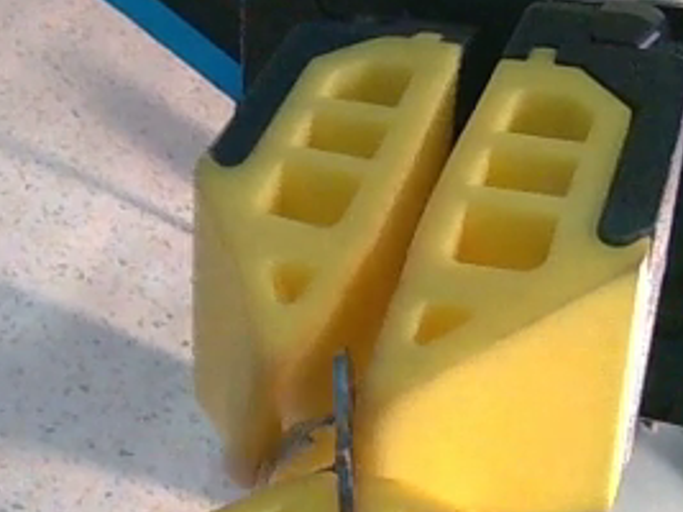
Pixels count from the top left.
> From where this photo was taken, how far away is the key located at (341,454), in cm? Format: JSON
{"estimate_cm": 9.0}
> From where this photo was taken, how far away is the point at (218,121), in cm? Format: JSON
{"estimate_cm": 61.4}
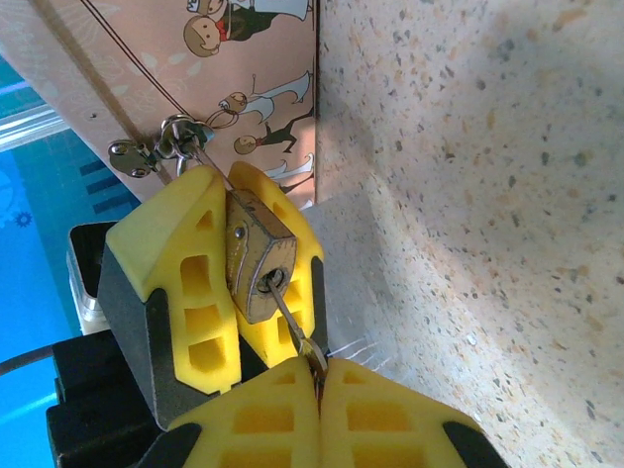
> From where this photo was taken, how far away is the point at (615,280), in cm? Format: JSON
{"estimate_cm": 6.0}
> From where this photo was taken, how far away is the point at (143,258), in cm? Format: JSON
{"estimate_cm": 10.1}
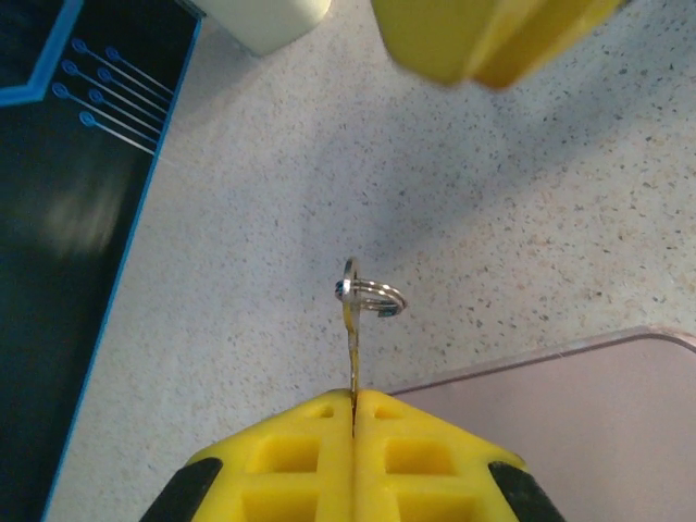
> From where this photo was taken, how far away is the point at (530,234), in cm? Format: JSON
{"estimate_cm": 23.4}
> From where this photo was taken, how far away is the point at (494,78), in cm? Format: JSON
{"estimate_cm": 10.0}
